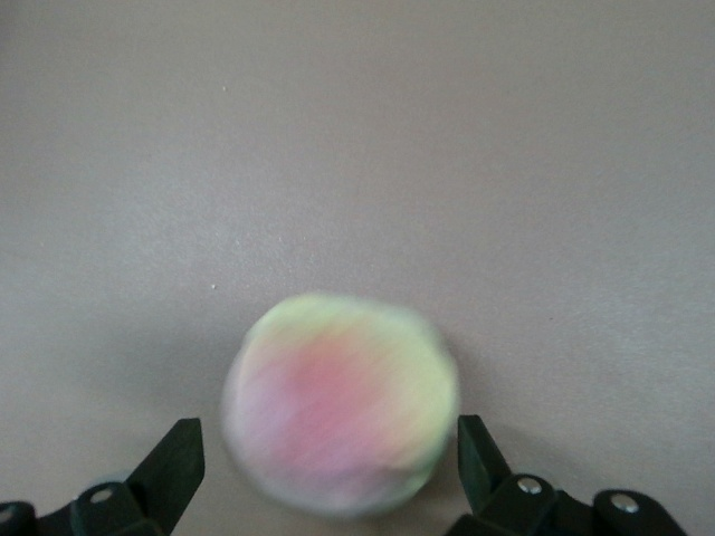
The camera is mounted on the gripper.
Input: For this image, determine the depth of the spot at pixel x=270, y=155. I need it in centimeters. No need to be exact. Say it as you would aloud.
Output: twenty-one centimetres
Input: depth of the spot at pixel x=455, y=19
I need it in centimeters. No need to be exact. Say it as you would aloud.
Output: twenty-one centimetres
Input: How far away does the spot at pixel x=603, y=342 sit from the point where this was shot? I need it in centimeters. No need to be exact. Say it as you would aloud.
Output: seventeen centimetres
